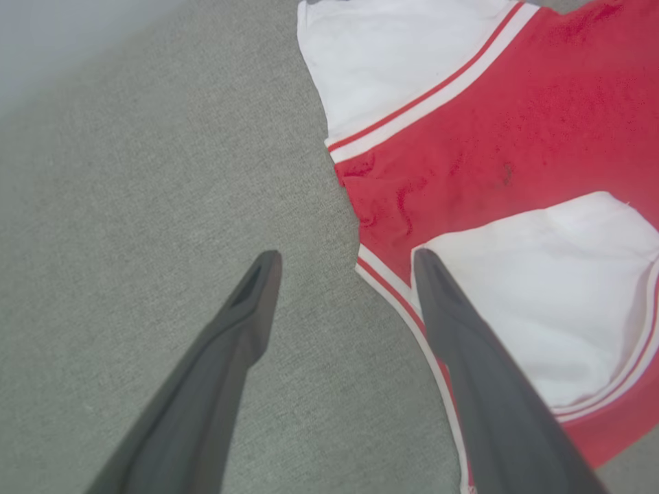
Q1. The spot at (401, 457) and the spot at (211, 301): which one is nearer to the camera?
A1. the spot at (401, 457)

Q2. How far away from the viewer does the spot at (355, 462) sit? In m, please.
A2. 0.189 meters

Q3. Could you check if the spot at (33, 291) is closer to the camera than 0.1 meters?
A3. no

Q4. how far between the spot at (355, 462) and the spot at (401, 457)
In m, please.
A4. 0.026 meters

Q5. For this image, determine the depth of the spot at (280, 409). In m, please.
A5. 0.199 meters

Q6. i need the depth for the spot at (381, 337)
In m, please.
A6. 0.195 meters

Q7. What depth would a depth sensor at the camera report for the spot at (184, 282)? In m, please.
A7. 0.225 meters

